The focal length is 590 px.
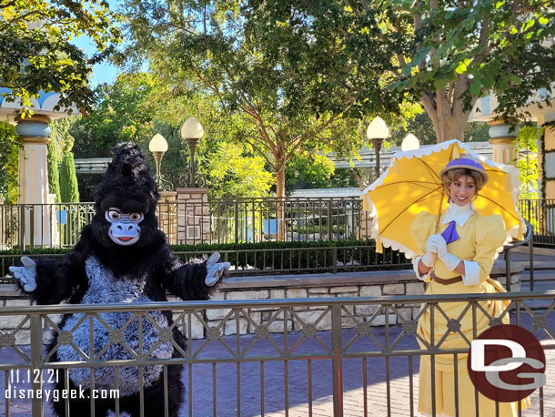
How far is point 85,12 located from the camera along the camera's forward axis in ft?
27.5

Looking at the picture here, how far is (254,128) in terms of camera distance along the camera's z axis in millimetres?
19156

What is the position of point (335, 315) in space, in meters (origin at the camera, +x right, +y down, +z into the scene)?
(0.31, 0.57, 3.13)

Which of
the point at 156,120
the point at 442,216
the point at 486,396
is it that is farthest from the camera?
the point at 156,120

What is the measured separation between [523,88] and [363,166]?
25513mm

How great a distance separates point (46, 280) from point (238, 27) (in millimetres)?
12700

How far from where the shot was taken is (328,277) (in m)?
8.36

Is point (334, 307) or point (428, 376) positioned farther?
point (428, 376)

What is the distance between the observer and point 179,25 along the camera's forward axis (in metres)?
15.3

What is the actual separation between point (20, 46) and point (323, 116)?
10.7 m

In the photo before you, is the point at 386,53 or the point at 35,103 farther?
the point at 35,103

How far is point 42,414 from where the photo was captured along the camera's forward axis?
10.4 ft

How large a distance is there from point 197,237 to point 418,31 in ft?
16.0

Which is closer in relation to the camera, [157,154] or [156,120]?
[157,154]

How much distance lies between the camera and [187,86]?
16.9m

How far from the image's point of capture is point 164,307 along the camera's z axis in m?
3.03

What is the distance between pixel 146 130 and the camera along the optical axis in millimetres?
33969

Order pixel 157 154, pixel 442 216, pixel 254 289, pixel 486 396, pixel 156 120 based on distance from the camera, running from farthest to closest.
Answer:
pixel 156 120, pixel 157 154, pixel 254 289, pixel 442 216, pixel 486 396

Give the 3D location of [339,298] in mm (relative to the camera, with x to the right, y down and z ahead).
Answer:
(335, 481, 3160)

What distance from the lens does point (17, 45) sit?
7.44 m

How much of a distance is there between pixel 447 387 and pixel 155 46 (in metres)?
13.0

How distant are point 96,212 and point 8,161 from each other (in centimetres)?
1196

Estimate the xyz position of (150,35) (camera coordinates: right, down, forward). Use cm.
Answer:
(-318, -432, 1474)
